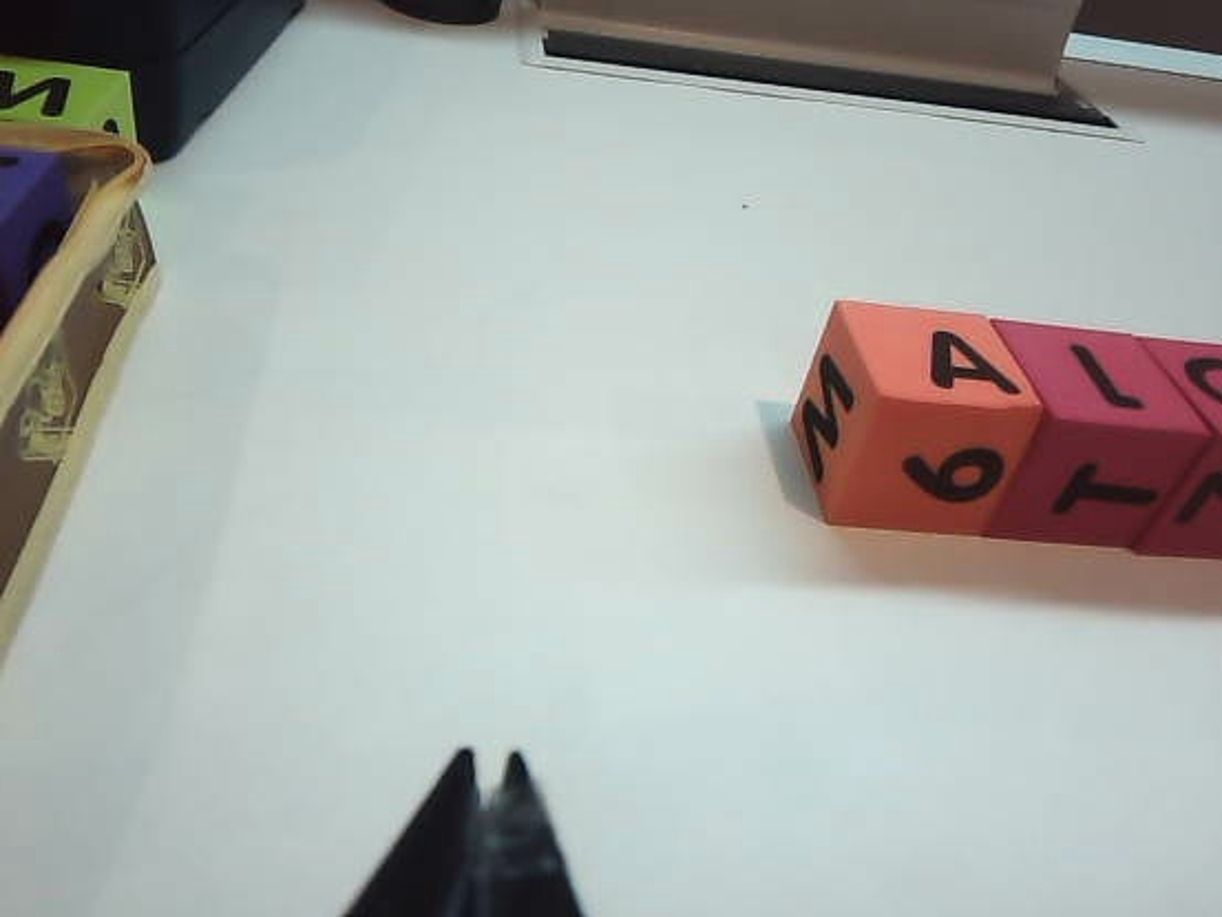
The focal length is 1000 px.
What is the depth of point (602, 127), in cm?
52.0
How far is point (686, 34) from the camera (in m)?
0.662
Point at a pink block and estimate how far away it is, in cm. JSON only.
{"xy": [1216, 513], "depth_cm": 30.9}
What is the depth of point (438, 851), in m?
0.081
